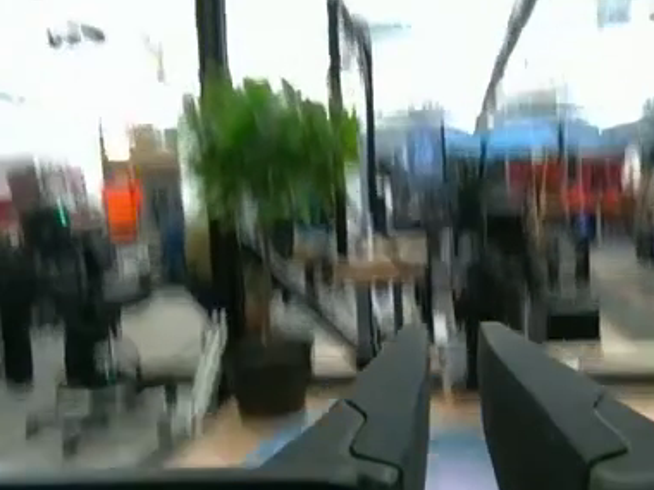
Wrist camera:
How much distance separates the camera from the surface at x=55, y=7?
426.5 cm.
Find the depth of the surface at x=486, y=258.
60.1 cm.
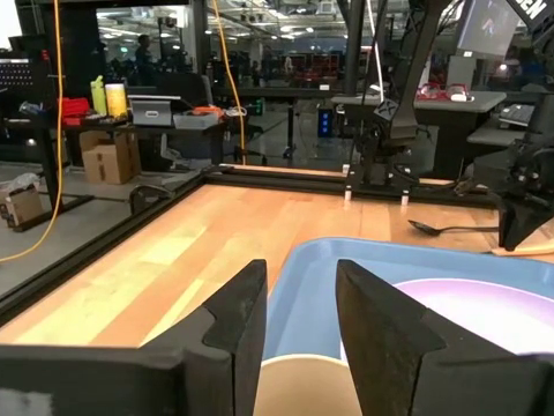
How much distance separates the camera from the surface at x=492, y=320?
37.0 cm.
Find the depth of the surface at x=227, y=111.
210.6 cm.
